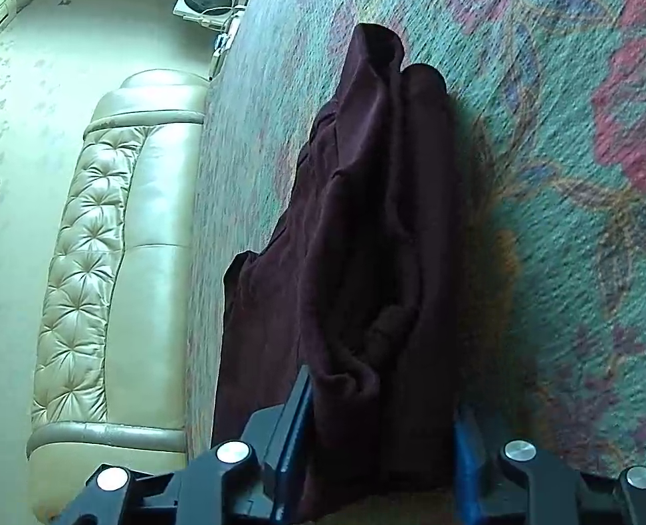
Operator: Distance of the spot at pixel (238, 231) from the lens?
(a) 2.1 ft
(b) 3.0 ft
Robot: (a) 2.1 ft
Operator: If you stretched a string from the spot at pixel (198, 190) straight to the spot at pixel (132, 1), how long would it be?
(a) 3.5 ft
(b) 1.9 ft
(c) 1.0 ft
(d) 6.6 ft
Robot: (d) 6.6 ft
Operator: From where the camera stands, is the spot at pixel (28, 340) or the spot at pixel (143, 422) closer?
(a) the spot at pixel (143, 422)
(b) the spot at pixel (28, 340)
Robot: (a) the spot at pixel (143, 422)
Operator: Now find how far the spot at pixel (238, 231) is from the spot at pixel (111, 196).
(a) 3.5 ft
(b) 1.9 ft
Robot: (a) 3.5 ft
